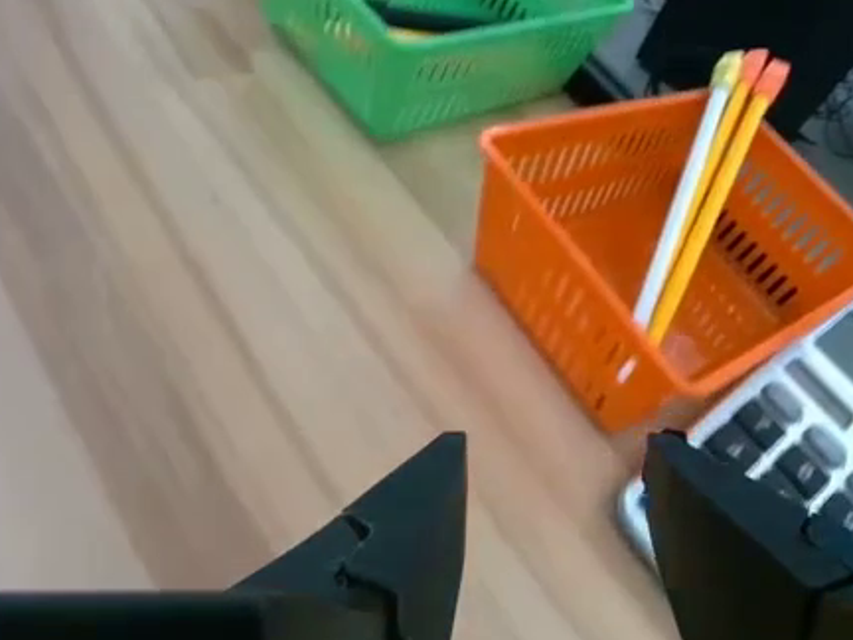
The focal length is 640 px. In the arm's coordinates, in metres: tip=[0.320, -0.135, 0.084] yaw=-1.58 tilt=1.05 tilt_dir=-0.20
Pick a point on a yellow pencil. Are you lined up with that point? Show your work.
Yellow pencil: at (773, 78)
Spot straight below the gripper: (434, 608)
Gap right in the image ≈ 0.121 m
Gap up in the image ≈ 0.215 m
Image right, in the arm's axes = (cos(yaw), sin(yaw)) = (cos(-1.58), sin(-1.58)) = (-0.009, -1.000)
Image up, in the arm's axes = (-sin(yaw), cos(yaw)) = (1.000, -0.009)
Move = gap right × image right + gap up × image up = 0.121 × (-0.009, -1.000) + 0.215 × (1.000, -0.009) = (0.214, -0.123) m
Goal = tip + move = (0.320, -0.135) + (0.214, -0.123) = (0.534, -0.258) m
Length of the move = √(0.214² + (-0.123)²) = 0.247 m
Lined up (within 0.02 m)? 0.247 ≥ 0.02, so no
